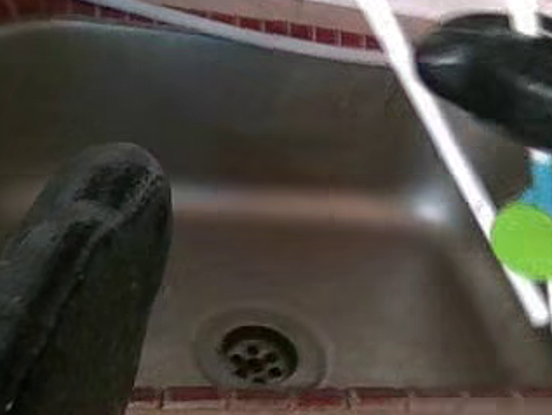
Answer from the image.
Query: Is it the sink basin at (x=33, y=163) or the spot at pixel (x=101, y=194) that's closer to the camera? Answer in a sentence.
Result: Of the sink basin at (x=33, y=163) and the spot at pixel (x=101, y=194), the one in front from the camera's view is the spot at pixel (x=101, y=194).
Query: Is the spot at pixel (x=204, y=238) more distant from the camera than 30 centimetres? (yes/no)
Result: yes
